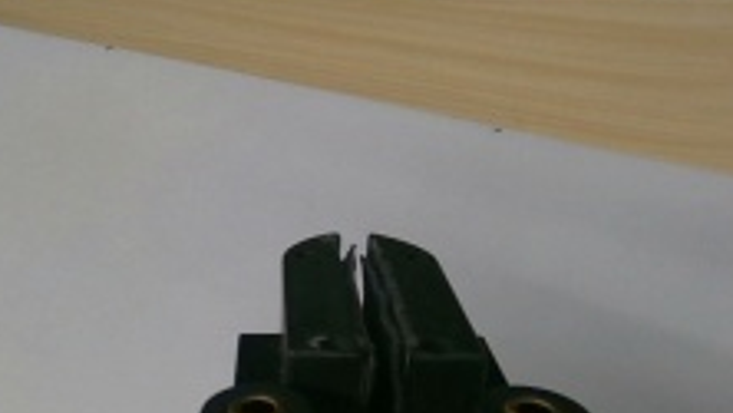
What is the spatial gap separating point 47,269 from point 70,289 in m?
0.018

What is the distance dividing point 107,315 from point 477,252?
123mm

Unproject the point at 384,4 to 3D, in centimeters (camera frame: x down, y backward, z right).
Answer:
(-9.0, -32.8, 0.7)

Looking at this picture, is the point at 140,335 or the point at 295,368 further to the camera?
the point at 140,335

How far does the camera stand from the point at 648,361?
175 mm

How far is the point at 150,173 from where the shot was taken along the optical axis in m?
0.270

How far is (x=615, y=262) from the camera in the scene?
193 mm

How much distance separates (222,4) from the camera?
368 mm

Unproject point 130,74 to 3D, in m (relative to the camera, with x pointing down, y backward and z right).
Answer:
(-0.060, -0.316, -0.107)

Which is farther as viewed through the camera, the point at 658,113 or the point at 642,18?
the point at 642,18

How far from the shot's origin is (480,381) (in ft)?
0.254

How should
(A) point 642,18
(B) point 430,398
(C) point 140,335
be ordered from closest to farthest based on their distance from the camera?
(B) point 430,398 → (C) point 140,335 → (A) point 642,18

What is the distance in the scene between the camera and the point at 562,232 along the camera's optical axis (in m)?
0.203

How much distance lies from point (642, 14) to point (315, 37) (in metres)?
0.133

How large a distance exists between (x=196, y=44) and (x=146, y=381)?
7.80 inches

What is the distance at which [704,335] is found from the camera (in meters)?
0.175

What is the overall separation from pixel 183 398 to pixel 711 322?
0.457 feet

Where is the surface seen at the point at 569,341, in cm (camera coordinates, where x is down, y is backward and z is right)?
(3.4, -18.3, 4.9)

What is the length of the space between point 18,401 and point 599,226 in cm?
18.5

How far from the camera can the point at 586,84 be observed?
0.264 m

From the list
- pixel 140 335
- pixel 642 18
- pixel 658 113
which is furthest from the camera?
pixel 642 18

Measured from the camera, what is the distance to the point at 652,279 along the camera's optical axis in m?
0.187

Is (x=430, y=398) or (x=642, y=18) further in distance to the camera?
(x=642, y=18)
